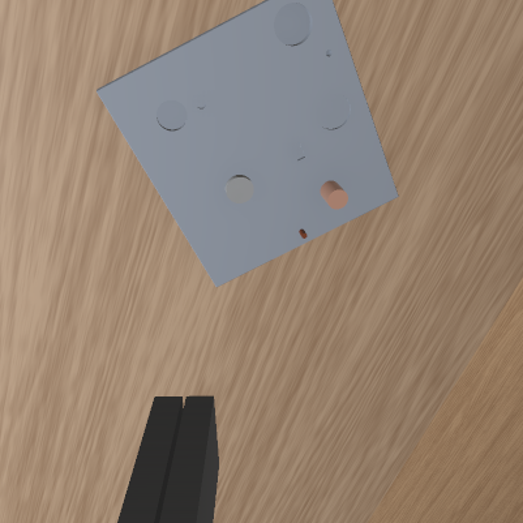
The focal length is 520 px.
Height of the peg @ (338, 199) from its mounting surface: 25 mm
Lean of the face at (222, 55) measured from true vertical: 90 degrees
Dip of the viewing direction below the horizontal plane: 59 degrees
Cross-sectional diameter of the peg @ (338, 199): 20 mm
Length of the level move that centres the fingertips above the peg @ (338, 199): 176 mm
